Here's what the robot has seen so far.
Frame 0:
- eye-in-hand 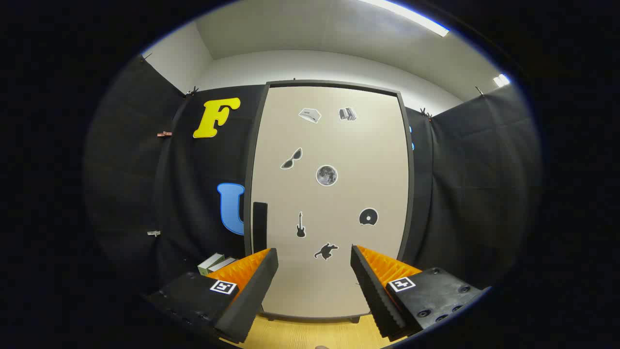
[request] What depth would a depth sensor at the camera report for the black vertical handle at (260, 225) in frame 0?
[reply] ~317 mm.
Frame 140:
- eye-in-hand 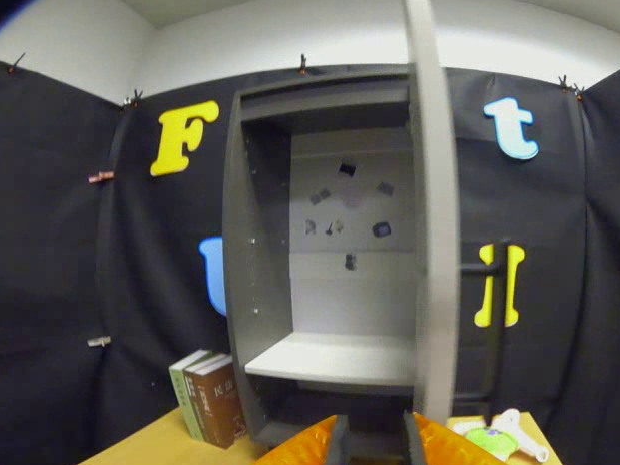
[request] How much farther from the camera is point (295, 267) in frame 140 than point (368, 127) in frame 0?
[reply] 534 mm.
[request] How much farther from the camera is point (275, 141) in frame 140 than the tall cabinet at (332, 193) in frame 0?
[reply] 469 mm.
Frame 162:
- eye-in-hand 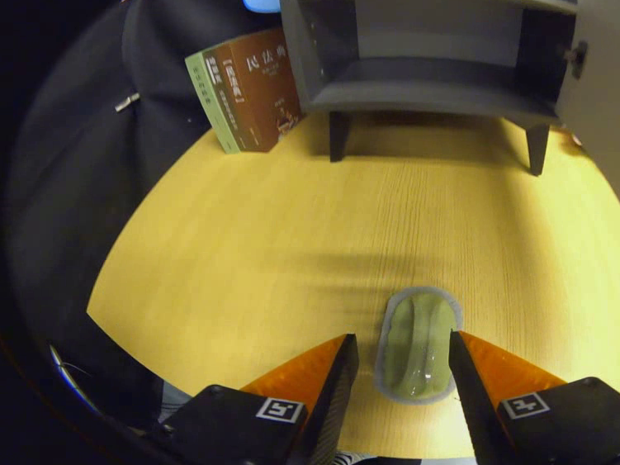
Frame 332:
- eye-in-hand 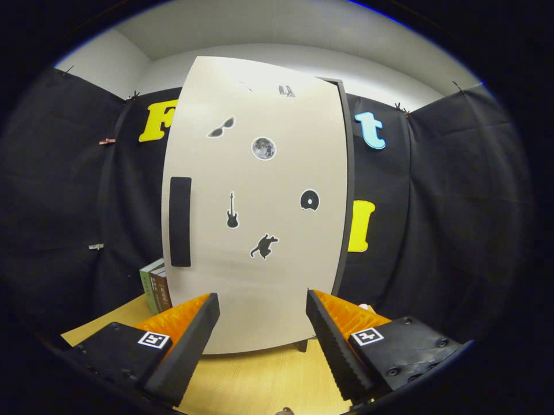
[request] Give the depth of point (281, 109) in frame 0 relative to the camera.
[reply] ~340 mm.
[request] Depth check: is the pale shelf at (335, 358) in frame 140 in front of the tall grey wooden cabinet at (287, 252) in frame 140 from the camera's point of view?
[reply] Yes.
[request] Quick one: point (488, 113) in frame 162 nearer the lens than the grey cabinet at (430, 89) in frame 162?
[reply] Yes.
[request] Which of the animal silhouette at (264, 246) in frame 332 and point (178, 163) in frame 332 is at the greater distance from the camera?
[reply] The animal silhouette at (264, 246) in frame 332.
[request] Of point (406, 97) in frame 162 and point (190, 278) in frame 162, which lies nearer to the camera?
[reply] Point (406, 97) in frame 162.
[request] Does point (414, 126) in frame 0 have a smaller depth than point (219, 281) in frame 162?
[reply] No.
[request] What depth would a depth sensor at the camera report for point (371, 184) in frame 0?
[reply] ~313 mm.
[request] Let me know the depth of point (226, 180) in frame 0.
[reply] ~738 mm.
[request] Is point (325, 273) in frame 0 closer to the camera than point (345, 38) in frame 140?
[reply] Yes.
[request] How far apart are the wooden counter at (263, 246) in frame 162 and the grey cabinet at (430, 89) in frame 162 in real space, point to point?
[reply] ~342 mm.
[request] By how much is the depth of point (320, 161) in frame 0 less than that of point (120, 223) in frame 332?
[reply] 445 mm.
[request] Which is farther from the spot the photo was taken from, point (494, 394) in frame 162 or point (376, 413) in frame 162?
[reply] Point (376, 413) in frame 162.
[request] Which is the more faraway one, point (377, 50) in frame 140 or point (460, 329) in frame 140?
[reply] Point (377, 50) in frame 140.
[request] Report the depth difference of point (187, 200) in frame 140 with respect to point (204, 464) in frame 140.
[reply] ~524 mm.
